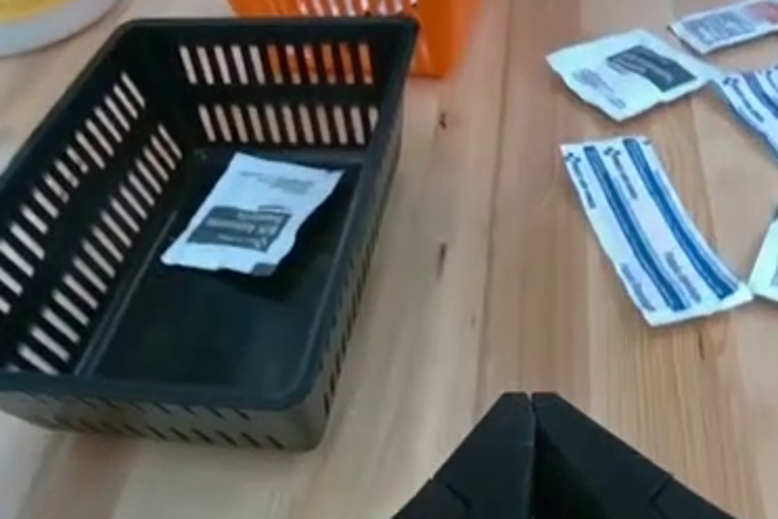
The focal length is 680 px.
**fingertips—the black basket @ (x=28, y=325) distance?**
about 169 mm

